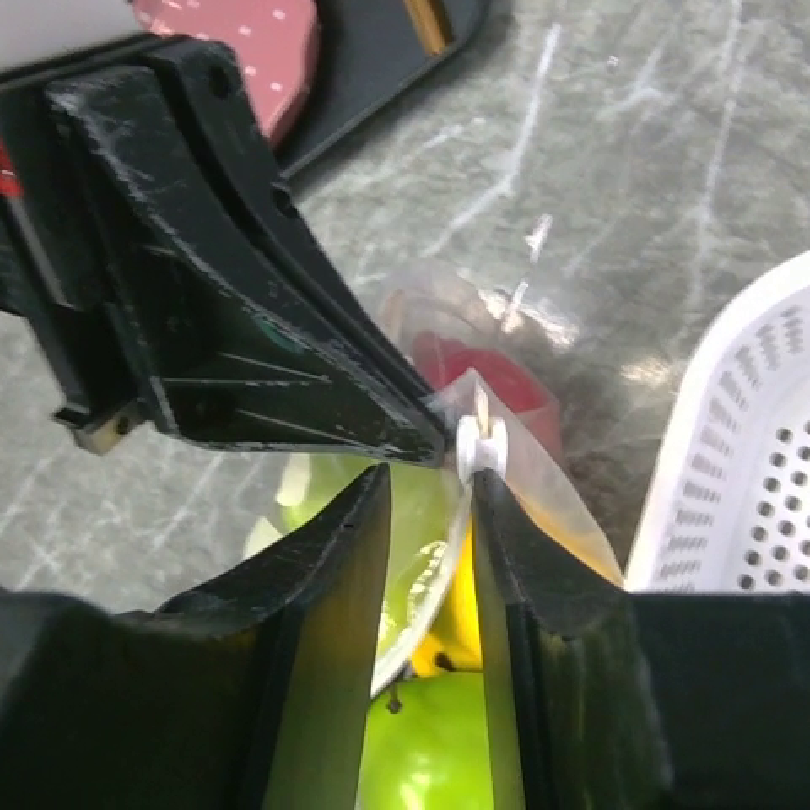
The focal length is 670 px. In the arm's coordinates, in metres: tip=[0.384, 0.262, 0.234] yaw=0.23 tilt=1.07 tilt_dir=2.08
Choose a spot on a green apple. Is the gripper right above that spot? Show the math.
Green apple: at (439, 761)
Going straight down, the gripper lands at: (635, 484)
Error right in the image ≈ -0.037 m
Error up in the image ≈ -0.093 m
Image right, in the arm's axes = (cos(yaw), sin(yaw)) = (cos(0.23), sin(0.23)) = (0.974, 0.228)
Image up, in the arm's axes = (-sin(yaw), cos(yaw)) = (-0.228, 0.974)
Move = error right × image right + error up × image up = -0.037 × (0.974, 0.228) + (-0.093) × (-0.228, 0.974) = (-0.015, -0.099) m
Goal = tip + move = (0.384, 0.262) + (-0.015, -0.099) = (0.369, 0.163) m
Length of the move = √((-0.015)² + (-0.099)²) = 0.100 m
Lined up (within 0.02 m)? 0.100 ≥ 0.02, so no
